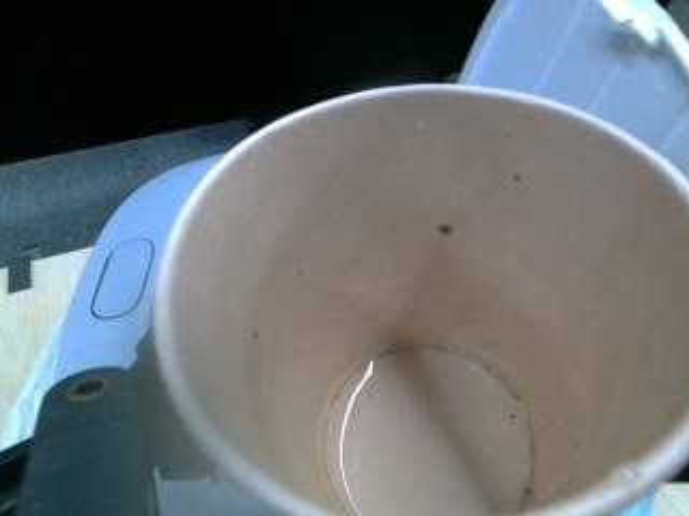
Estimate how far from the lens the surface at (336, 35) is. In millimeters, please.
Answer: Close to 1386 mm.
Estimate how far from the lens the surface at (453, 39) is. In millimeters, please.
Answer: Close to 1552 mm.
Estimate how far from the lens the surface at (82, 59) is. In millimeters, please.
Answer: Close to 1194 mm.
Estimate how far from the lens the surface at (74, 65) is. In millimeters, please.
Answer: Close to 1199 mm.
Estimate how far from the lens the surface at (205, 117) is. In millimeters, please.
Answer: Close to 1454 mm.
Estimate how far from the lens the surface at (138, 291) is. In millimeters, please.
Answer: Close to 197 mm.
